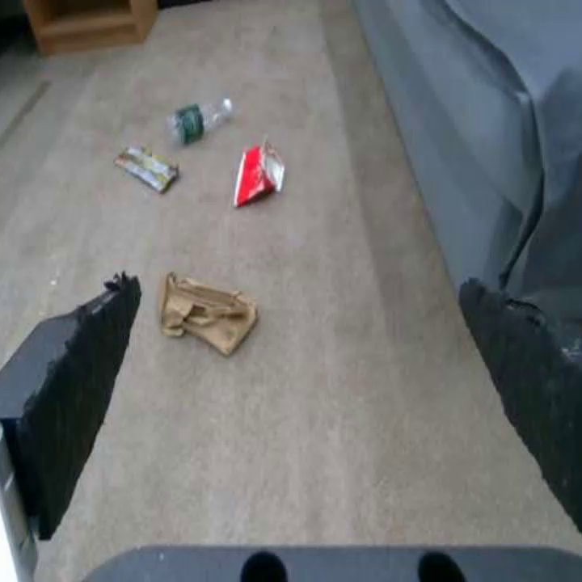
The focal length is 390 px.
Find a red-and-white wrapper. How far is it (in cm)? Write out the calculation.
Position in the image: (261, 168)
Endpoints: (237, 180), (282, 162)
Apparent size = sqrt((282 - 237)^2 + (180 - 162)^2) = 48 px
Actual size ≈ 10.6 cm
Distance from the camera = focal length * actual size / apparent size = 390 * 10.6 / 48 = 86.1 cm
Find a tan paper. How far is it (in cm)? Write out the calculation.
Position in the image: (221, 318)
Endpoints: (160, 298), (251, 330)
Apparent size = sqrt((251 - 160)^2 + (330 - 298)^2) = 96 px
Actual size ≈ 15.2 cm
Distance from the camera = focal length * actual size / apparent size = 390 * 15.2 / 96 = 61.8 cm
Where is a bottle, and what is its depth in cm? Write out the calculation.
Position in the image: (191, 122)
Endpoints: (169, 131), (232, 110)
Apparent size = sqrt((232 - 169)^2 + (131 - 110)^2) = 66 px
Actual size ≈ 17.3 cm
Distance from the camera = focal length * actual size / apparent size = 390 * 17.3 / 66 = 102.2 cm
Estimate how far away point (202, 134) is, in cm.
101.1
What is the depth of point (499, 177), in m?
0.458
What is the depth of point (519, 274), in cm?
46.0
